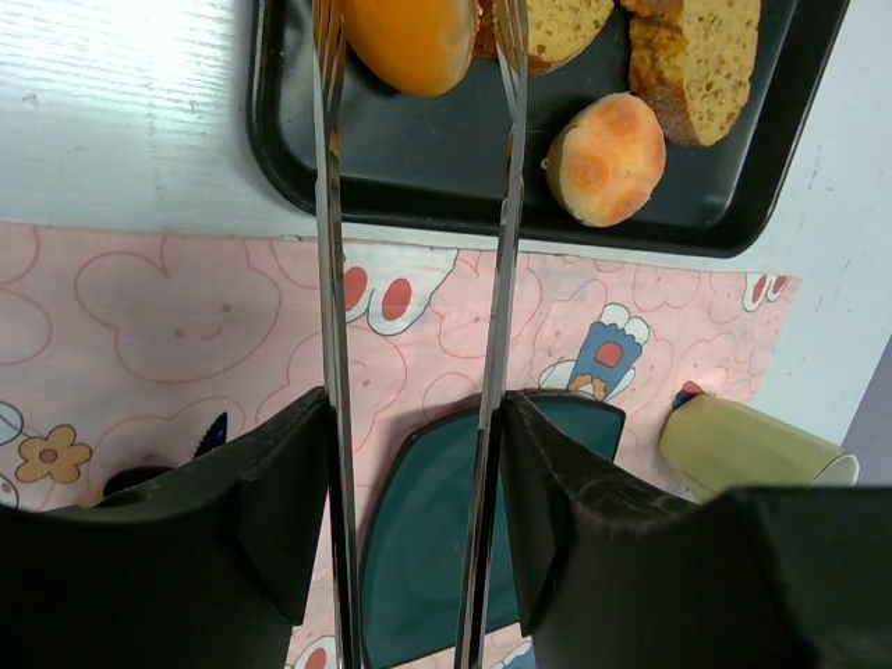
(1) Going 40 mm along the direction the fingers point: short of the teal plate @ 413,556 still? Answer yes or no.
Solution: no
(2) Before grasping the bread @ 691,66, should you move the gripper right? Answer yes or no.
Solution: yes
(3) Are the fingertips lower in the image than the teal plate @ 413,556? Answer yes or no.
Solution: no
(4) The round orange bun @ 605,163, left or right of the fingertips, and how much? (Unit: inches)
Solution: right by 3.4
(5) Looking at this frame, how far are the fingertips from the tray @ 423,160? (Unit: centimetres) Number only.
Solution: 14.5
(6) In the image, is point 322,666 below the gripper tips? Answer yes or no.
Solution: yes
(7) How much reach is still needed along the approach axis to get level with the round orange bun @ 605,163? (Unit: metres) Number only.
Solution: 0.152
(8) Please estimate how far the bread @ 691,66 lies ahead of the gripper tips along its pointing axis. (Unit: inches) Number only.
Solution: 8.2
